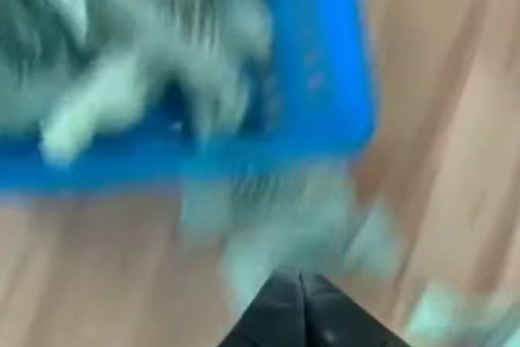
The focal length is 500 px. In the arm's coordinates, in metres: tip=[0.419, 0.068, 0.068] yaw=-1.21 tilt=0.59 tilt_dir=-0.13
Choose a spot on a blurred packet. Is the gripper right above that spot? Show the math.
Blurred packet: pixel (277, 230)
Going straight down, the gripper lands at: (229, 296)
Error right in the picture ≈ 0.016 m
Error up in the picture ≈ 0.024 m
Picture right, in the arm's axes = (cos(yaw), sin(yaw)) = (cos(-1.21), sin(-1.21)) = (0.353, -0.936)
Picture up, in the arm's axes = (-sin(yaw), cos(yaw)) = (0.936, 0.353)
Move = error right × picture right + error up × picture up = 0.016 × (0.353, -0.936) + 0.024 × (0.936, 0.353) = (0.028, -0.007) m
Target = tip + move = (0.419, 0.068) + (0.028, -0.007) = (0.447, 0.061) m
Length of the move = √(0.028² + (-0.007)²) = 0.029 m
Lined up (within 0.02 m)? 0.029 ≥ 0.02, so no
